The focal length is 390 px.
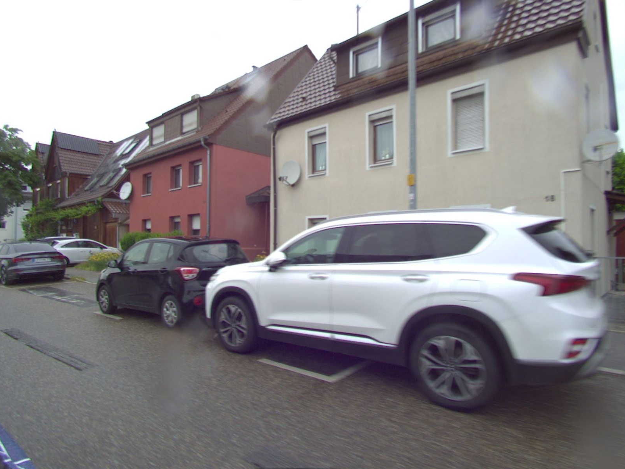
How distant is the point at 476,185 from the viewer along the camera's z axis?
9.14m

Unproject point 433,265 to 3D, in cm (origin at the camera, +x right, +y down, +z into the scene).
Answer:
(106, 26, 347)

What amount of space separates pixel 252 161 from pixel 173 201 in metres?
4.20

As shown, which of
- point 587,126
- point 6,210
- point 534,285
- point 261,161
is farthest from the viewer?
point 6,210

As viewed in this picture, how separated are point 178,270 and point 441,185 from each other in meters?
6.61

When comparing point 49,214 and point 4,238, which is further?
point 4,238

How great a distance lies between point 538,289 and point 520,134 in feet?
22.2

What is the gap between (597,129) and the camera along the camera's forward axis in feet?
26.1

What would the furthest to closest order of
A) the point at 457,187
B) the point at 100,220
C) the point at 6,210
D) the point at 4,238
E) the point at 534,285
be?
the point at 4,238 > the point at 6,210 > the point at 100,220 > the point at 457,187 > the point at 534,285

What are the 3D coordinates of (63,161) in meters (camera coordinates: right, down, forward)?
(-19.55, -5.57, 29.93)

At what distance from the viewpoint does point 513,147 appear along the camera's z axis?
8.62 meters

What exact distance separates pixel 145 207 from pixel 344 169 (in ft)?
42.7

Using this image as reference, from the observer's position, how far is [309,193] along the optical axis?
41.1 ft

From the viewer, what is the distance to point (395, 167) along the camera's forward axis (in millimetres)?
10525

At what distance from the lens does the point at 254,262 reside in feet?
16.1

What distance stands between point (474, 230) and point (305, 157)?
32.0 feet

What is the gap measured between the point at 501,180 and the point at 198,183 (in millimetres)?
13077

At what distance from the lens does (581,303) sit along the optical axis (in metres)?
2.91

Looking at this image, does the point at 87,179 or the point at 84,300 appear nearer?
the point at 84,300

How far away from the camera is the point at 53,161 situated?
31546mm

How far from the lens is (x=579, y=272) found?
292 centimetres

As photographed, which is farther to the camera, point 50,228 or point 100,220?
point 50,228

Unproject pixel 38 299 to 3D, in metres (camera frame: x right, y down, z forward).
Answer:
(-7.09, 1.63, 9.85)
